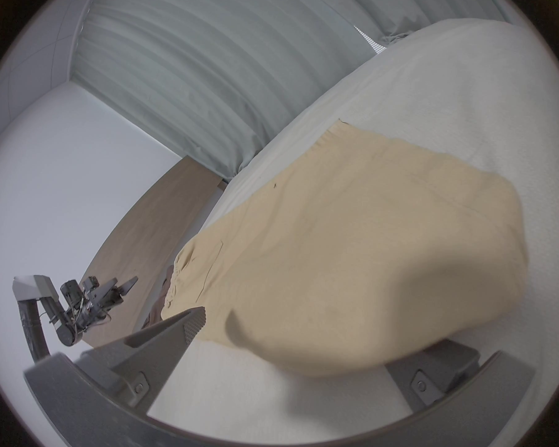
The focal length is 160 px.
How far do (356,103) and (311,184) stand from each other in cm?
23.2

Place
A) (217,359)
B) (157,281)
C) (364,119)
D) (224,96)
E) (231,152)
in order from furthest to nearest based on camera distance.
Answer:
(231,152) → (224,96) → (157,281) → (364,119) → (217,359)

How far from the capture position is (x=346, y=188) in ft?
0.339

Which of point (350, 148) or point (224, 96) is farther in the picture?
point (224, 96)

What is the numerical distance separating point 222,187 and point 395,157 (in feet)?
4.680

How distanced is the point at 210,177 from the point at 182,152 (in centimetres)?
35.2

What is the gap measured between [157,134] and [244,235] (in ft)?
5.056

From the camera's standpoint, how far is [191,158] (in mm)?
1238

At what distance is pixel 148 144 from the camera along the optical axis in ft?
3.509

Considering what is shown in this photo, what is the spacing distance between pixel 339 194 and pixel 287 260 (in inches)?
2.22

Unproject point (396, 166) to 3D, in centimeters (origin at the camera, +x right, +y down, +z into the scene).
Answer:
(7.7, -3.8, 8.8)

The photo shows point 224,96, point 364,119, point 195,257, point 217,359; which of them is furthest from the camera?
point 224,96

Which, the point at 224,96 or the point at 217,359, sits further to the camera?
the point at 224,96

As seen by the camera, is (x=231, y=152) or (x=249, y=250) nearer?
(x=249, y=250)

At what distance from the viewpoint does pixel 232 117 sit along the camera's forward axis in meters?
0.959

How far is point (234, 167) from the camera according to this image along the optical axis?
4.196ft

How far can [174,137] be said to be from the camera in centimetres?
110.7

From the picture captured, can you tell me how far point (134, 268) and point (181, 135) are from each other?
107.8cm

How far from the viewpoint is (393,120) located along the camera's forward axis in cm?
12.5

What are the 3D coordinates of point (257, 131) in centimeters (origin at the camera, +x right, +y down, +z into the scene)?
(-15.3, -64.4, 102.8)

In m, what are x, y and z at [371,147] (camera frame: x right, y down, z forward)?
(0.079, -0.065, 0.118)

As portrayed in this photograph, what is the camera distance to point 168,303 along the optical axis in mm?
263

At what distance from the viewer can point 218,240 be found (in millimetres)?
269
